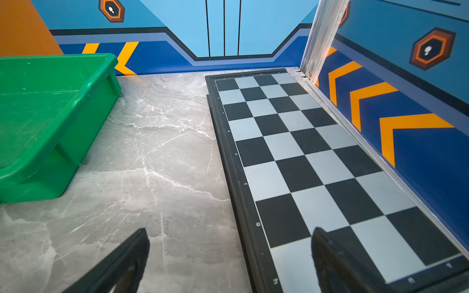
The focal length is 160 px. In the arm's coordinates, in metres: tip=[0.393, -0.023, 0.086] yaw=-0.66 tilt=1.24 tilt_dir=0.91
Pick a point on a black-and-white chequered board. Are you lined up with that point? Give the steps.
Black-and-white chequered board: pixel (292, 152)
Going straight down, the gripper lands at: (229, 266)
Gap right in the image ≈ 0.068 m
Gap up in the image ≈ 0.095 m
Image right, in the arm's axes = (cos(yaw), sin(yaw)) = (cos(-0.66), sin(-0.66)) = (0.790, -0.613)
Image up, in the arm's axes = (-sin(yaw), cos(yaw)) = (0.613, 0.790)
Move = gap right × image right + gap up × image up = 0.068 × (0.790, -0.613) + 0.095 × (0.613, 0.790) = (0.112, 0.033) m
New position = tip + move = (0.393, -0.023) + (0.112, 0.033) = (0.505, 0.010) m
Distance to move = √(0.112² + 0.033²) = 0.117 m
Lined up (within 0.02 m)? 0.117 ≥ 0.02, so no
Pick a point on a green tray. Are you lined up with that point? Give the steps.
Green tray: pixel (46, 114)
Going straight down, the gripper lands at: (229, 266)
Gap right in the image ≈ -0.320 m
Gap up in the image ≈ 0.197 m
Image right, in the arm's axes = (cos(yaw), sin(yaw)) = (cos(-0.66), sin(-0.66)) = (0.790, -0.613)
Image up, in the arm's axes = (-sin(yaw), cos(yaw)) = (0.613, 0.790)
Move = gap right × image right + gap up × image up = -0.320 × (0.790, -0.613) + 0.197 × (0.613, 0.790) = (-0.132, 0.352) m
New position = tip + move = (0.393, -0.023) + (-0.132, 0.352) = (0.261, 0.329) m
Distance to move = √((-0.132)² + 0.352²) = 0.376 m
Lined up (within 0.02 m)? 0.376 ≥ 0.02, so no
